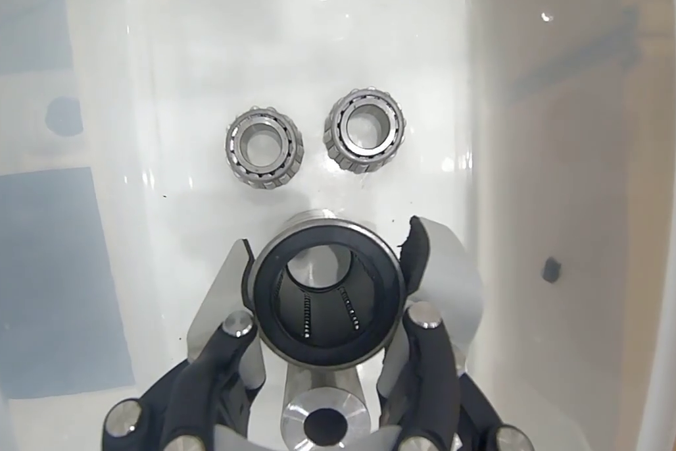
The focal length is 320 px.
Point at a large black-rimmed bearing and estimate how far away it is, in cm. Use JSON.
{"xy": [293, 330], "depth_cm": 10.8}
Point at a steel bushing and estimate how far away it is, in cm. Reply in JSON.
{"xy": [363, 127], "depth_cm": 15.3}
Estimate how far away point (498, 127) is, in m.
0.143
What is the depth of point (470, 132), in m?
0.157
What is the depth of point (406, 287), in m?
0.102
